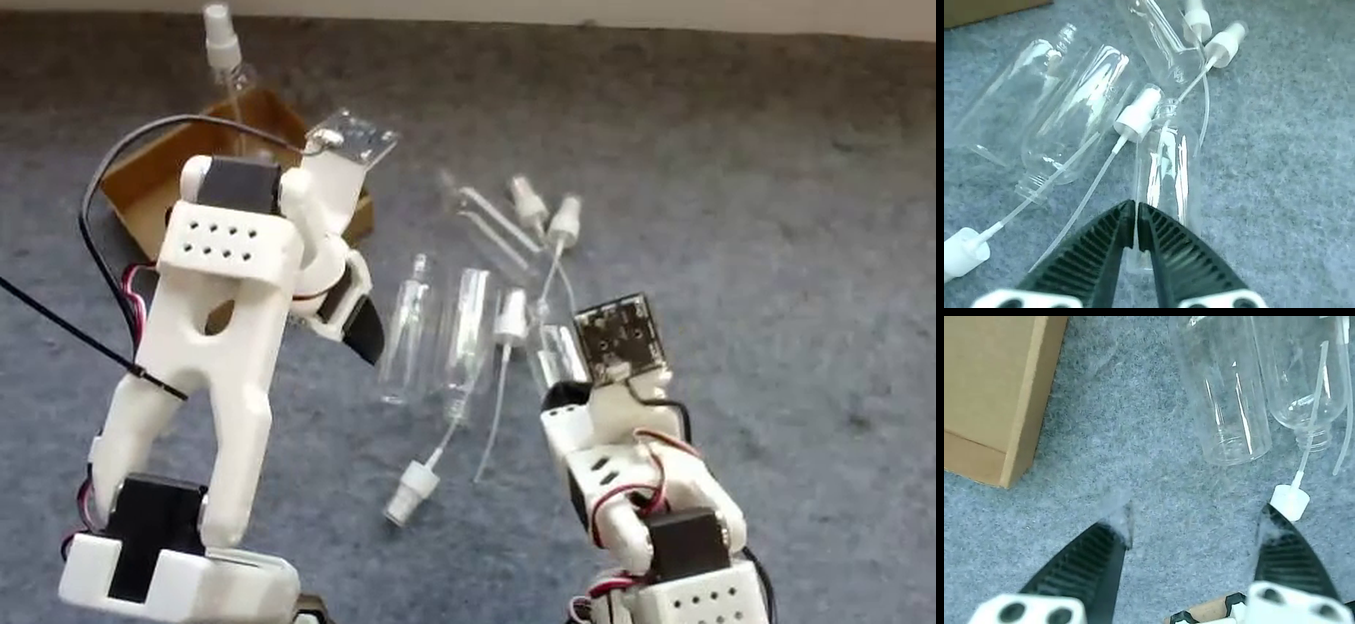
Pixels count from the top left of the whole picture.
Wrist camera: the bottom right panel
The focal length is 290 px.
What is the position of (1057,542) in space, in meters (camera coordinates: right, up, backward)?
(-0.077, -0.061, -0.243)

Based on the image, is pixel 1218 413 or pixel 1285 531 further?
pixel 1218 413

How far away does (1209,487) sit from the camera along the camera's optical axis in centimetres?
21.5

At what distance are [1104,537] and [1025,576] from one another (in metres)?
0.196

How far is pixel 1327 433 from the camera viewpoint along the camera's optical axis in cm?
19.3

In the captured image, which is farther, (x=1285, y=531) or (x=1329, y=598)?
(x=1285, y=531)

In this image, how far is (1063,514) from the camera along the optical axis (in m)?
0.232

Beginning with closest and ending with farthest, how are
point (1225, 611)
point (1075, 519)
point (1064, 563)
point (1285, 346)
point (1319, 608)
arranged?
point (1319, 608)
point (1064, 563)
point (1285, 346)
point (1075, 519)
point (1225, 611)

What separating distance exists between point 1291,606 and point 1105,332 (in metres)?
0.169

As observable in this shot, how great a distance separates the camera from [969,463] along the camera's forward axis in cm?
18.1

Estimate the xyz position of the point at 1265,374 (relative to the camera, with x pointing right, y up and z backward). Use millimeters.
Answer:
(72, 59, -181)

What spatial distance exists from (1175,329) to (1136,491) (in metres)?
0.113

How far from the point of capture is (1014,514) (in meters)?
0.235

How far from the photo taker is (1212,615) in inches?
10.43

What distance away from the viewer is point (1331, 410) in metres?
0.187

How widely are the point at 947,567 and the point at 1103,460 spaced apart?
0.184 meters

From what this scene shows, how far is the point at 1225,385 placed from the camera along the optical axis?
0.185 meters
